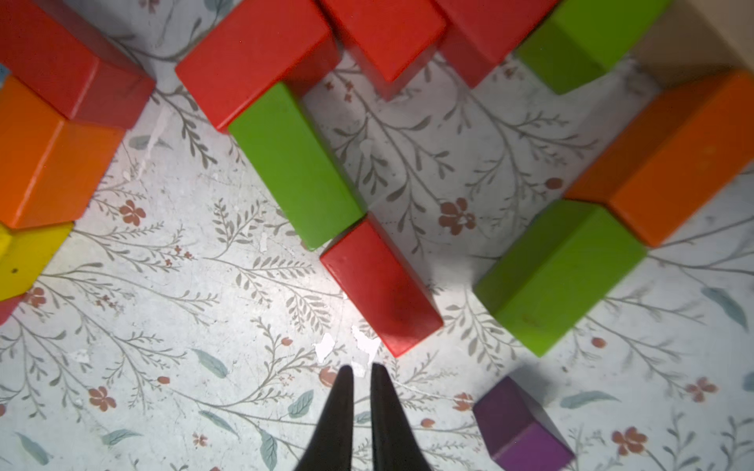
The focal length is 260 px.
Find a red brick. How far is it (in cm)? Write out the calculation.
Position in the image: (379, 284)
Edges: (344, 236), (422, 340)
Size in pixels = √((422 - 344)² + (340 - 236)²) = 130 px
Actual size ≈ 5.7 cm
Distance = focal length × actual size / size in pixels = 260 × 5.7 / 130 = 11.4 cm
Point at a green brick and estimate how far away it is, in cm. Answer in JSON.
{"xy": [294, 163], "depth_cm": 10.9}
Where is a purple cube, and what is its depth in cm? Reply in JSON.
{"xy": [522, 427], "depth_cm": 12.7}
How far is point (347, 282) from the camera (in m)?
0.119
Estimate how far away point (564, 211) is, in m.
0.120
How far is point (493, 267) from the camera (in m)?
0.139
